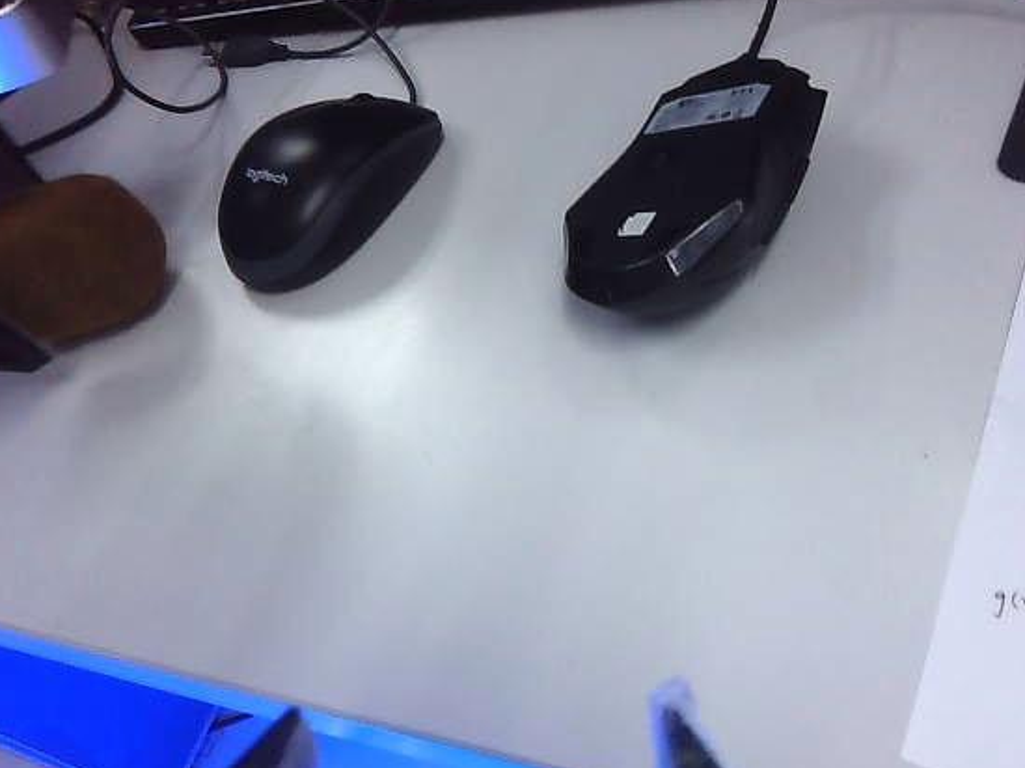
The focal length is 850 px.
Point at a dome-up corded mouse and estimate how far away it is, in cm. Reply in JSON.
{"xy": [325, 185], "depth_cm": 31.4}
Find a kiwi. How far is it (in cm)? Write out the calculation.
Position in the image: (58, 260)
Edges: (26, 188), (100, 337)
Apparent size = sqrt((100 - 26)^2 + (337 - 188)^2) = 166 px
Real size: about 5.9 cm
Depth = focal length * real size / apparent size = 850 * 5.9 / 166 = 30.2 cm
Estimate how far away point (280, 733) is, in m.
0.089
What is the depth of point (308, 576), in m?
0.251
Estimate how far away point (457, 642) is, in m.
0.232
